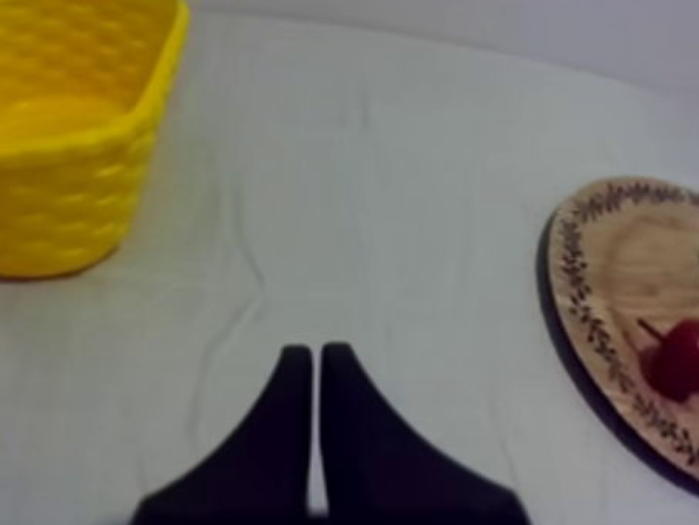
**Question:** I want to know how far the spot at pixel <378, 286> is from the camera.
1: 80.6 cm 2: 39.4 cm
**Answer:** 2: 39.4 cm

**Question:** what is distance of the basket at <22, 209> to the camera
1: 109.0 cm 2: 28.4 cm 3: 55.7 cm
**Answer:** 2: 28.4 cm

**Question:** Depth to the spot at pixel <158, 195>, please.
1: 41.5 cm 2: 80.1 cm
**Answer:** 1: 41.5 cm

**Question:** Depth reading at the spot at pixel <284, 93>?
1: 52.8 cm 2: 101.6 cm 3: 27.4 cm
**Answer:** 1: 52.8 cm

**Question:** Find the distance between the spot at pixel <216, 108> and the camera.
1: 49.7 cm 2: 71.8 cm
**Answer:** 1: 49.7 cm

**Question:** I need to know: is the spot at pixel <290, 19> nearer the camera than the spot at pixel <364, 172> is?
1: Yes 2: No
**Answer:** 2: No

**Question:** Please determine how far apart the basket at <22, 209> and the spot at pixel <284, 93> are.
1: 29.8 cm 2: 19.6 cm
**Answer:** 1: 29.8 cm

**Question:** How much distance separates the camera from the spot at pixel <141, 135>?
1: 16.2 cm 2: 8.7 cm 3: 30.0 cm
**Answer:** 3: 30.0 cm

